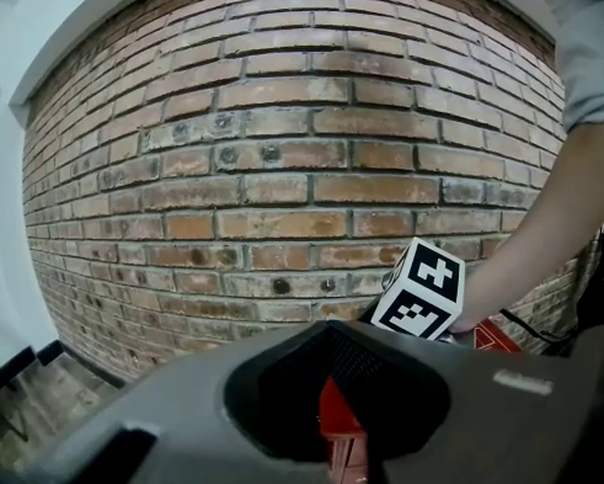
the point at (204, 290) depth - 0.366 m
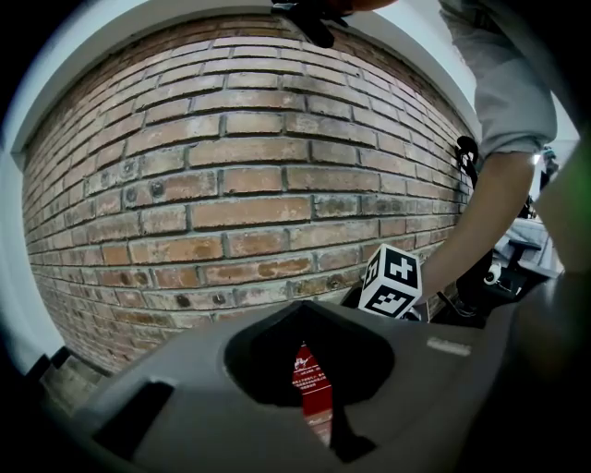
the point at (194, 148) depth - 0.202 m
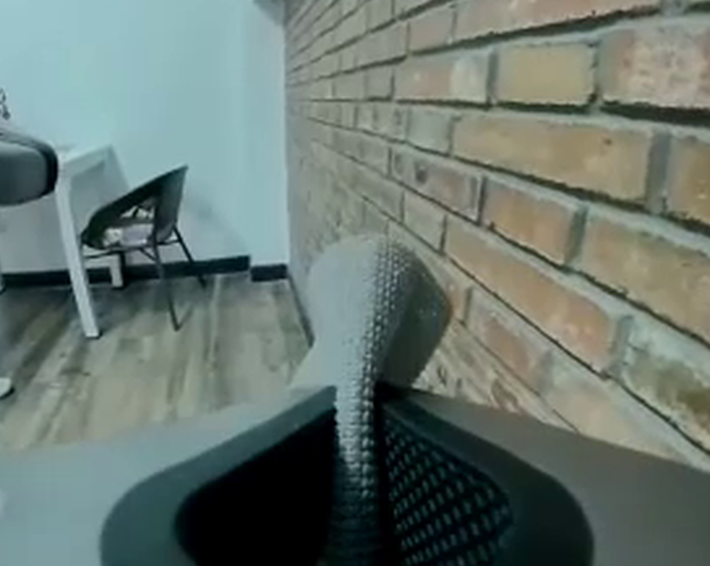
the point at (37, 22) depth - 1.341 m
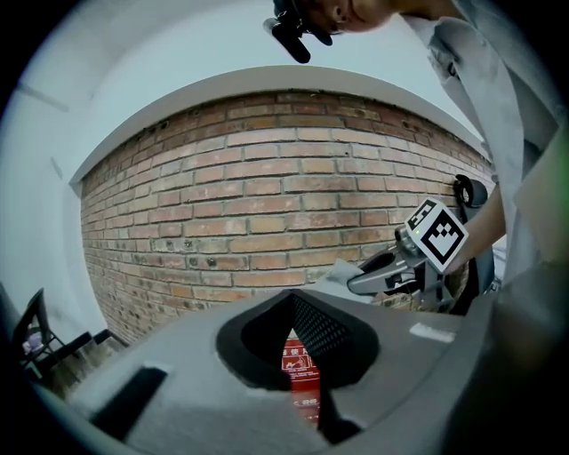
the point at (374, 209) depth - 0.410 m
